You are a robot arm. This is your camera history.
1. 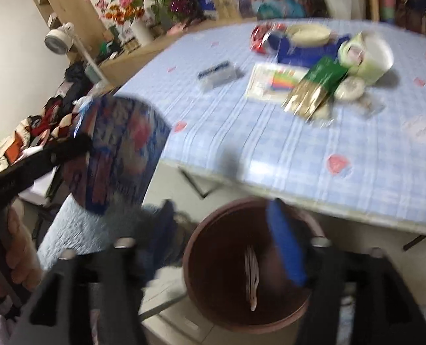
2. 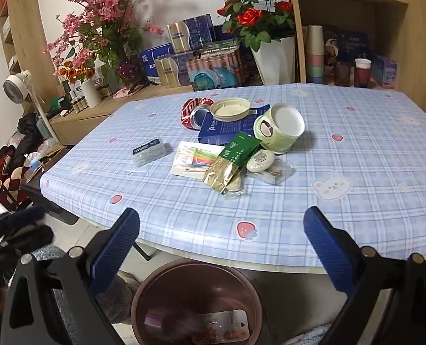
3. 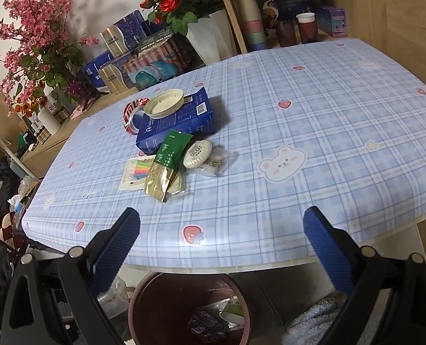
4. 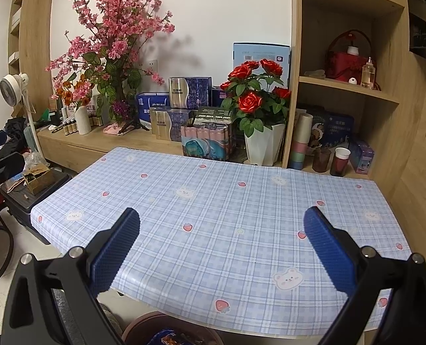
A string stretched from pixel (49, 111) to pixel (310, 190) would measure 79.4in.
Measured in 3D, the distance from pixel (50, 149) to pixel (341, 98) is 80.5in.
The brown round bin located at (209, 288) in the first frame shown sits 15.4in from the camera.
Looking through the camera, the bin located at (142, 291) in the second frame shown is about 14.5in away.
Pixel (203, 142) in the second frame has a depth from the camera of 15.4in.
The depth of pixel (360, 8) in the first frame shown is 13.8in.
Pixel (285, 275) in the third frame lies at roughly 23.1in from the camera.
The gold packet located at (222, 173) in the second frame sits 13.2in from the camera.
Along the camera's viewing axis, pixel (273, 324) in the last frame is 11.6in out.
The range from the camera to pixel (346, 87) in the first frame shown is 8.7in.
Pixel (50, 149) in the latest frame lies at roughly 50.4in from the camera.
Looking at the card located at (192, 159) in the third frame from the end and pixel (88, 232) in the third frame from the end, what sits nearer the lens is the card located at (192, 159) in the third frame from the end.
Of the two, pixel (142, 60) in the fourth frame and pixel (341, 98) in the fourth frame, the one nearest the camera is pixel (341, 98) in the fourth frame.
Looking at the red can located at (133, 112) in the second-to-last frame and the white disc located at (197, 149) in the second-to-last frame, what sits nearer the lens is the white disc.
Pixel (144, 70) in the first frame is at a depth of 25.1in.
